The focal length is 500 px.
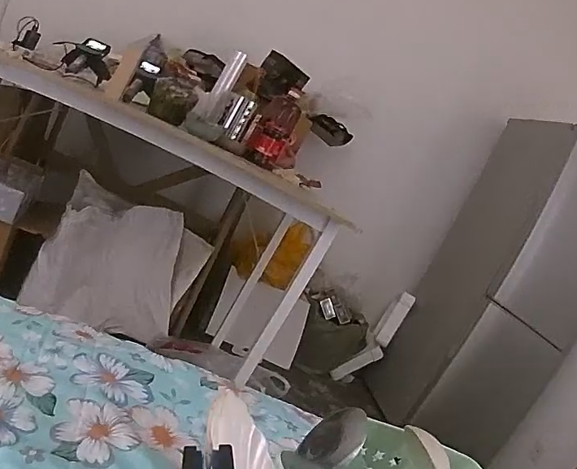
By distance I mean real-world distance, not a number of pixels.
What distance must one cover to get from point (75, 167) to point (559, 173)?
6.700 ft

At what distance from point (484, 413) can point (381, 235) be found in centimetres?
98.9

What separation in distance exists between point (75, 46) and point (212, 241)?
0.908 metres

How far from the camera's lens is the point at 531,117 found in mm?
2495

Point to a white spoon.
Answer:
(241, 449)

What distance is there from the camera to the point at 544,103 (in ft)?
8.162

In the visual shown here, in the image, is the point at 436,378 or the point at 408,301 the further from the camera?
the point at 408,301

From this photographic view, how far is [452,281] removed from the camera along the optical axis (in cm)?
229.5

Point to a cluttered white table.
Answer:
(123, 115)

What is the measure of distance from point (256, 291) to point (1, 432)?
1.697m

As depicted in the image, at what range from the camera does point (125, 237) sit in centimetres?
154.4

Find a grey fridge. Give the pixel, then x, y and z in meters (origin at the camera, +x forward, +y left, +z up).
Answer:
(522, 278), at (1.977, -1.006, -0.141)

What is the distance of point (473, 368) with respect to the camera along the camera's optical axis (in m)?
2.029

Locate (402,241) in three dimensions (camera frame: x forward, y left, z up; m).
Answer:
(2.499, -0.578, -0.022)

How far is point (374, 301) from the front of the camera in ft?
8.248

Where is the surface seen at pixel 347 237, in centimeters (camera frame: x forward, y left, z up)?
(242.9, -28.6, -1.0)

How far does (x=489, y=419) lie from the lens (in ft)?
6.920

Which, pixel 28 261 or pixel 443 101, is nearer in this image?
pixel 28 261

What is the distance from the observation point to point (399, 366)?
90.78 inches
